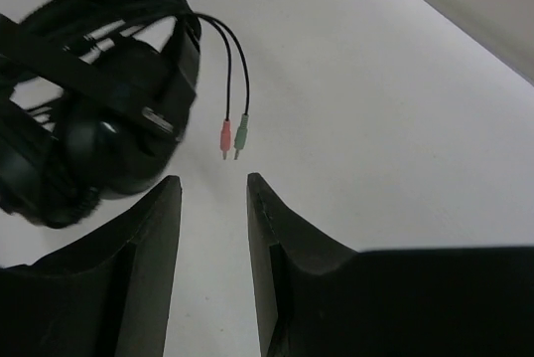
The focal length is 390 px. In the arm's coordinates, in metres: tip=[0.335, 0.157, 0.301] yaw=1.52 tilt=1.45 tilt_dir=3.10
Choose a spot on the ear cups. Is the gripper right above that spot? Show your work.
Ear cups: at (76, 129)
Spot straight below the gripper: (247, 305)
Error right in the picture ~ -0.070 m
Error up in the picture ~ 0.040 m
Picture right, in the arm's axes = (cos(yaw), sin(yaw)) = (cos(1.52), sin(1.52)) = (0.051, 0.999)
Picture up, in the arm's axes = (-sin(yaw), cos(yaw)) = (-0.999, 0.051)
Move = error right * picture right + error up * picture up = -0.070 * (0.051, 0.999) + 0.040 * (-0.999, 0.051) = (-0.044, -0.068) m
New position = tip + move = (0.335, 0.157) + (-0.044, -0.068) = (0.291, 0.089) m
Distance to move = sqrt((-0.044)**2 + (-0.068)**2) = 0.081 m
Lined up (within 0.02 m)? 0.081 >= 0.02, so no
